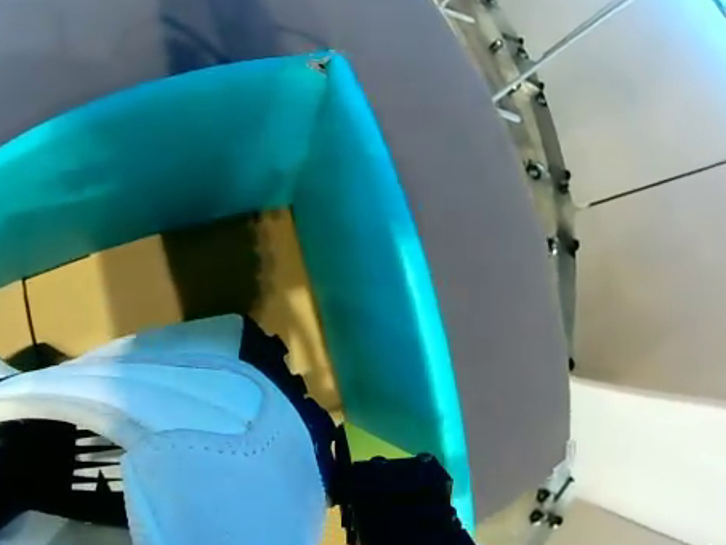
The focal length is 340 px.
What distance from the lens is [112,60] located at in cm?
19.7

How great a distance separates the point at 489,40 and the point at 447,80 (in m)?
1.70

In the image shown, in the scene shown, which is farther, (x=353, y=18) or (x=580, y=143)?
(x=580, y=143)

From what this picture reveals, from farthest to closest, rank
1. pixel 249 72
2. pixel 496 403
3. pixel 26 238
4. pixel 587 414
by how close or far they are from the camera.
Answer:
pixel 587 414 → pixel 496 403 → pixel 26 238 → pixel 249 72

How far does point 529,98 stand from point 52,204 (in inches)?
75.08

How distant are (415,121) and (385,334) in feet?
0.73

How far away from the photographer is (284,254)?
221mm

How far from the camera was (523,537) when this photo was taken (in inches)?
47.24

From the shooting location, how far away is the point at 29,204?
3.55 inches

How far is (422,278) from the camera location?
0.10 m

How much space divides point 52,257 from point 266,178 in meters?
0.15

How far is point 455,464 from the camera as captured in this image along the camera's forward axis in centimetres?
9.4

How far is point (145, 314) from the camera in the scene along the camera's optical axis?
0.612 ft

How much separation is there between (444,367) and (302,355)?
0.14m

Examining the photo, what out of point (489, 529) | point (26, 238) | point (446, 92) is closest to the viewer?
point (26, 238)

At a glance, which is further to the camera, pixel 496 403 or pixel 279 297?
pixel 496 403

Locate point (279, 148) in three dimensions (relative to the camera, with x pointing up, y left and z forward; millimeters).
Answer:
(56, 36, 142)

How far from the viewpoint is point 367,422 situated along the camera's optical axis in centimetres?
17.0

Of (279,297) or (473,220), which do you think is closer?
(279,297)

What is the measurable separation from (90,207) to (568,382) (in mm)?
423

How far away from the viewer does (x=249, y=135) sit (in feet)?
0.40

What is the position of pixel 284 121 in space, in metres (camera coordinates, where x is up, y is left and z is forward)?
(0.060, 0.029, 0.121)

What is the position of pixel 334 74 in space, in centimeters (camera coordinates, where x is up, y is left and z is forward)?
(6.5, 0.7, 9.7)
